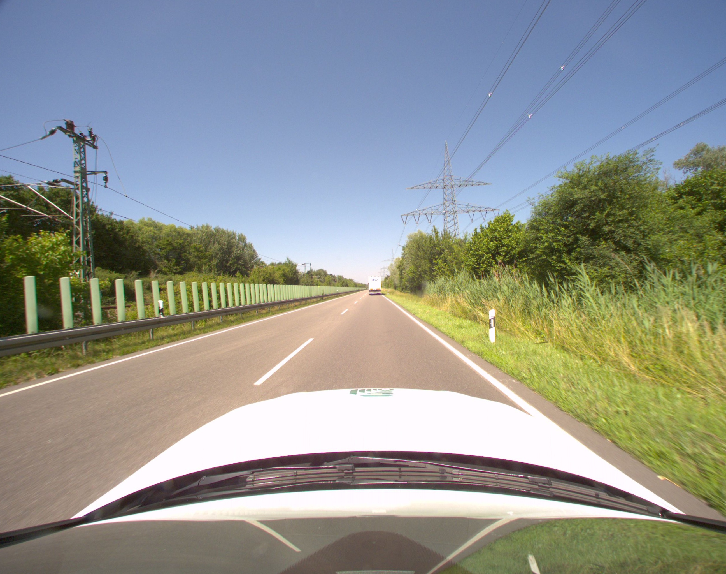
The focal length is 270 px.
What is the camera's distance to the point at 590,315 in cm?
572

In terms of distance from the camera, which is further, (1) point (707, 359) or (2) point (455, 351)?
(2) point (455, 351)

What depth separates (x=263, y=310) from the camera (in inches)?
722

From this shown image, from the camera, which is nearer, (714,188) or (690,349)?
(690,349)

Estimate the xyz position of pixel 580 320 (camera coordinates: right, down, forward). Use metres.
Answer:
(5.04, 0.82, 6.44)

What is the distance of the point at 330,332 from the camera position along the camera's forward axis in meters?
9.35

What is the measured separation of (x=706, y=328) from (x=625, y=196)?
5.79 meters

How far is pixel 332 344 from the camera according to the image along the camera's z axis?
7440 millimetres

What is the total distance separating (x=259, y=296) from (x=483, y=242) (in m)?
14.8

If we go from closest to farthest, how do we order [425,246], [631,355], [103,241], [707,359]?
[707,359]
[631,355]
[425,246]
[103,241]

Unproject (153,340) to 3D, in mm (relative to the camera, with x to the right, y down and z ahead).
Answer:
(-6542, 1646, 8299)

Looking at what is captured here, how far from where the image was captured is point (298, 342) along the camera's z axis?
771 cm

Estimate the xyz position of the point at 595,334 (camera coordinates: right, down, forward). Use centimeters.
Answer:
(505, 108, 602)

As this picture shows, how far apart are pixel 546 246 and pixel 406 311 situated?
8036 millimetres

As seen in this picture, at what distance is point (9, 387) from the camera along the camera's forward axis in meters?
4.72

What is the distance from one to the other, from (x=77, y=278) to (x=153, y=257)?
164ft

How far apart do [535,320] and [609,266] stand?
292cm

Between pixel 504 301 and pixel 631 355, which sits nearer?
pixel 631 355

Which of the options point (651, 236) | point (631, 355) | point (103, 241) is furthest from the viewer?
point (103, 241)

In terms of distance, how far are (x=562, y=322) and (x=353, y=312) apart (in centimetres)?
1152

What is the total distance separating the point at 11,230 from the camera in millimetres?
7669

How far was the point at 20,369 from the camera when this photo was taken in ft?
17.6

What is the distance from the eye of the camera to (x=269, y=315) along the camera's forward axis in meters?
16.7
